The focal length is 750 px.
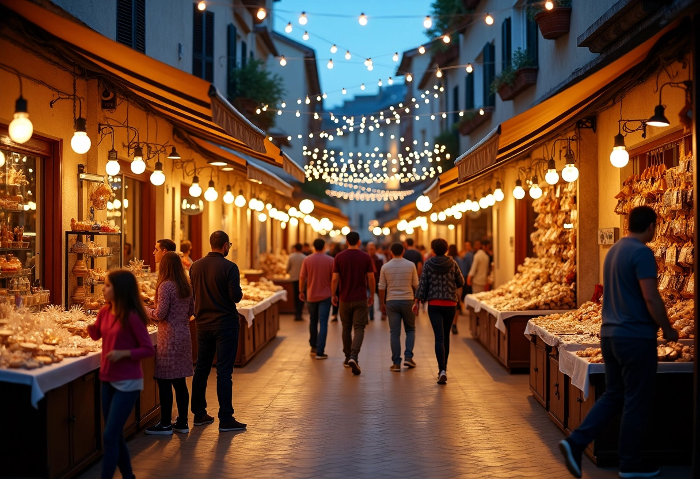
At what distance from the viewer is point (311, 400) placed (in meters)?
8.84

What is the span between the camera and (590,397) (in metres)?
6.36

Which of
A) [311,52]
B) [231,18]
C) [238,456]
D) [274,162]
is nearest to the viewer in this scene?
[238,456]

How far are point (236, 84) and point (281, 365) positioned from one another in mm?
9909

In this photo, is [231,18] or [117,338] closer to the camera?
[117,338]

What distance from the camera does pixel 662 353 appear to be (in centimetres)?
626

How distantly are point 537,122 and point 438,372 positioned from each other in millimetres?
3790

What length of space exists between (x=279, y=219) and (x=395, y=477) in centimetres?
1761

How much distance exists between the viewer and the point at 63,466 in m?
5.52

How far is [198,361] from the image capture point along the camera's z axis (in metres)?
7.59

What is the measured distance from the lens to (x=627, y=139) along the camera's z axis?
910 centimetres

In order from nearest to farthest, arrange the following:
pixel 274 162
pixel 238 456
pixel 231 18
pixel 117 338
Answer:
pixel 117 338 < pixel 238 456 < pixel 274 162 < pixel 231 18

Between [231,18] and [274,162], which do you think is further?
[231,18]

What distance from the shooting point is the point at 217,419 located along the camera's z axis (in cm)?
796

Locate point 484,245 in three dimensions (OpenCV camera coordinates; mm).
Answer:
(3139, 141, 17453)

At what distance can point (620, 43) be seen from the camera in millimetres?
8414

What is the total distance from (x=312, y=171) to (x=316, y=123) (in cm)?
1745

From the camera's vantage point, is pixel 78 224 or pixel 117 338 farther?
pixel 78 224

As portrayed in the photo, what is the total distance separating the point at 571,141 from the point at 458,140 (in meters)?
14.1

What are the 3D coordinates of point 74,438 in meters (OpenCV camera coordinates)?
(-2.11, 1.52, 5.74)

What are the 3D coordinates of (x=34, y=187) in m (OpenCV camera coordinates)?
(-3.23, -0.53, 7.69)

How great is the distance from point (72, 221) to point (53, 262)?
54 centimetres

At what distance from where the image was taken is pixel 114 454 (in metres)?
5.21
